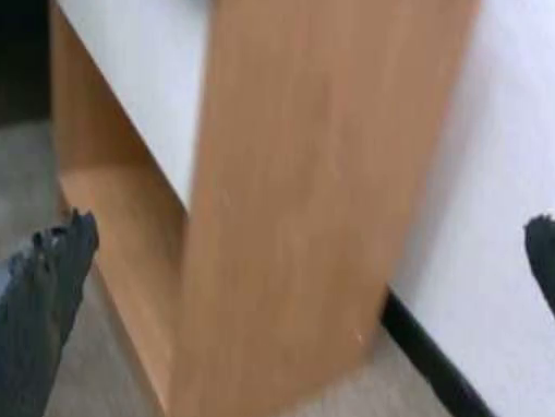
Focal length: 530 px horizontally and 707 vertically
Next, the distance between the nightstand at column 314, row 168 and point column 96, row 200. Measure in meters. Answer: Roughly 0.408 m
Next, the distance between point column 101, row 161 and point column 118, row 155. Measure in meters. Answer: Roughly 0.027 m
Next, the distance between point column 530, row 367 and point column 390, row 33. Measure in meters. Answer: Roughly 0.354 m
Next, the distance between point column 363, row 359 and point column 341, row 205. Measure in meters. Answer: Roughly 0.273 m
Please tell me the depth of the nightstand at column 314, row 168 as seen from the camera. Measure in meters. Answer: Roughly 0.532 m
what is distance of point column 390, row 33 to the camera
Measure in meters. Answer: Roughly 0.511 m
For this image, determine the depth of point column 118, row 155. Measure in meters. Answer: Roughly 0.852 m
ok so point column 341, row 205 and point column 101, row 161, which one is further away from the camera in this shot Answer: Point column 101, row 161
